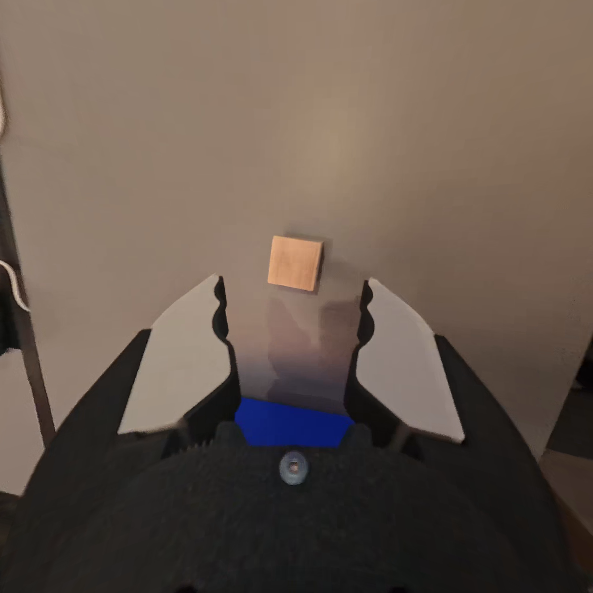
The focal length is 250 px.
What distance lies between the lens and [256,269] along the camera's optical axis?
9.65 inches

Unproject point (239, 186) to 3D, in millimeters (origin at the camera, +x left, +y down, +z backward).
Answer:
(52, -101, -228)

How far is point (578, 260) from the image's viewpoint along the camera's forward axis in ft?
0.660

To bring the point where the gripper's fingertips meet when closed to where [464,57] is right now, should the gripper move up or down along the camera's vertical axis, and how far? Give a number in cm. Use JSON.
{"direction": "up", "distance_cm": 16.5}

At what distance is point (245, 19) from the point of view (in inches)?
7.75

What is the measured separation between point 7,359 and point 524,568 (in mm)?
505

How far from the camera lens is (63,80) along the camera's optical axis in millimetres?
229

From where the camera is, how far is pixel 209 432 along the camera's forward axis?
0.068 meters

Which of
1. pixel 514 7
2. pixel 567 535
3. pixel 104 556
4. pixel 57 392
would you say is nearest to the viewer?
pixel 104 556

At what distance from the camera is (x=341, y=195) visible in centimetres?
21.7

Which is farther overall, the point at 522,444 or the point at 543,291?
the point at 543,291

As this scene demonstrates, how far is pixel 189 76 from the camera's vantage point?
213 mm

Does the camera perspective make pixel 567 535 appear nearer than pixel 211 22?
No

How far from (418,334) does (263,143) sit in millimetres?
208

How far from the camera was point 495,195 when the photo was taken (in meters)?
0.199

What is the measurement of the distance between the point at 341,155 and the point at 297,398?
24.3cm

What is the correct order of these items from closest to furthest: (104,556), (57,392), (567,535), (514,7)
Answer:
1. (104,556)
2. (514,7)
3. (57,392)
4. (567,535)

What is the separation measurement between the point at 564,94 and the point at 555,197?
7.0 centimetres

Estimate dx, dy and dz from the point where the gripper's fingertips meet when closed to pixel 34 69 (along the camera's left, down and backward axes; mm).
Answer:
(242, -200, -87)

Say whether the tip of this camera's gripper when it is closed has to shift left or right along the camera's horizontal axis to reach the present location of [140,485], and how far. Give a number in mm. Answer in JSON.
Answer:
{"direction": "left", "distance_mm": 28}

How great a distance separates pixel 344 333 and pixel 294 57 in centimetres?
23.8

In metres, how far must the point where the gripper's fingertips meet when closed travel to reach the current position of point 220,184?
0.146

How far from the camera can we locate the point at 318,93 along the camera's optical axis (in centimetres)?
20.1

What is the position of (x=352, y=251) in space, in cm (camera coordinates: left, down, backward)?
(-5.1, -4.1, -22.7)

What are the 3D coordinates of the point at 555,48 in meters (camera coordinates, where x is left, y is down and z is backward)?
(-0.180, -0.172, -0.173)

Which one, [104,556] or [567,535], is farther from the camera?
[567,535]
